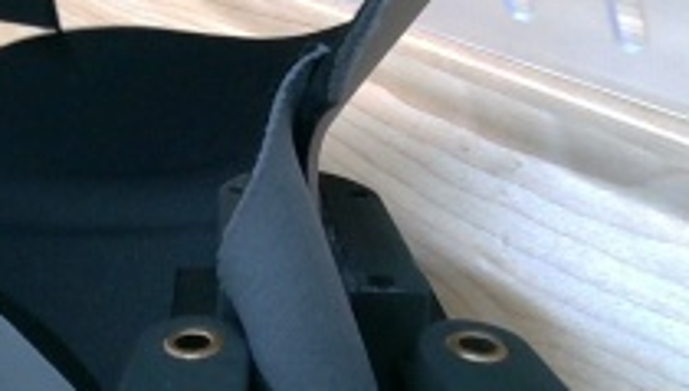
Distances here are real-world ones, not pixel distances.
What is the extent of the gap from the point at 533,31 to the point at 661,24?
0.048m

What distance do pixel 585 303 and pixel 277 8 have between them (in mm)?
207

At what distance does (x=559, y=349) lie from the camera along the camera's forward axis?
20.9 cm

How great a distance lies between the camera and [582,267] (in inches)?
8.73

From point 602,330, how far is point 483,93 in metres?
0.100

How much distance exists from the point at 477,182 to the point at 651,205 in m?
0.052

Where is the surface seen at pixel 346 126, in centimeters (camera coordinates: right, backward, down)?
(-0.1, -28.6, -2.7)

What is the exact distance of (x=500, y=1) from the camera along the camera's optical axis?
0.251 meters

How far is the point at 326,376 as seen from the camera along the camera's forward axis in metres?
0.071

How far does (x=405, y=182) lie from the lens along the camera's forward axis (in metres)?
0.261

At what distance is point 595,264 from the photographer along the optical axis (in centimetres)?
22.1

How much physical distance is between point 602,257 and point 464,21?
104 mm

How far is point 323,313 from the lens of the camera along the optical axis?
0.074m

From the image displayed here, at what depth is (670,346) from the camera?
0.660 ft

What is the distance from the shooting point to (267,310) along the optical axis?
0.248ft

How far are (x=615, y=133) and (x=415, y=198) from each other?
0.066m

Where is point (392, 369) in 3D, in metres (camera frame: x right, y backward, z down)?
(0.005, -0.080, 0.019)

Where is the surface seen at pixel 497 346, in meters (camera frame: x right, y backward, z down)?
(0.015, -0.077, 0.016)
